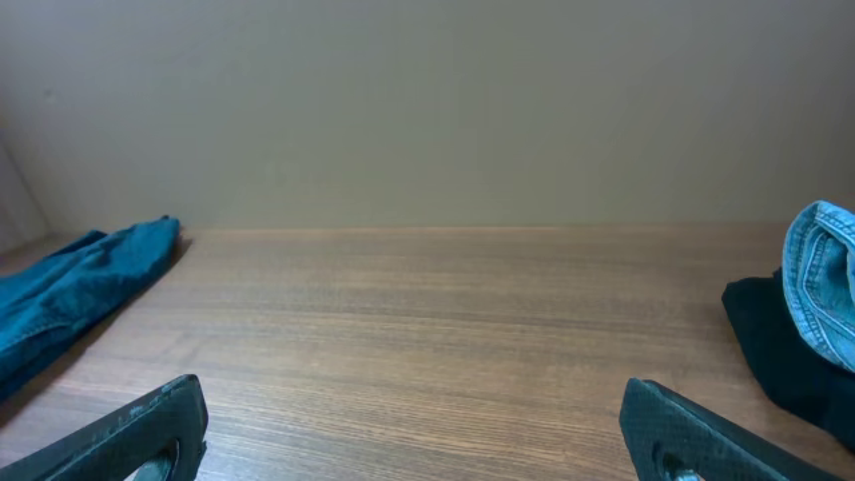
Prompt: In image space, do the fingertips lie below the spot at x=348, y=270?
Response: Yes.

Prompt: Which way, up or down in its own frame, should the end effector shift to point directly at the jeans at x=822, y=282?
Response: Go down.

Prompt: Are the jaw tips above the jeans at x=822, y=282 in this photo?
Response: No.

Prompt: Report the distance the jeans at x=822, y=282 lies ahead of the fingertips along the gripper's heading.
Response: Close to 0.181 m.

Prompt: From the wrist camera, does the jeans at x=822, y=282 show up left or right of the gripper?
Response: For the jeans at x=822, y=282, it's right.

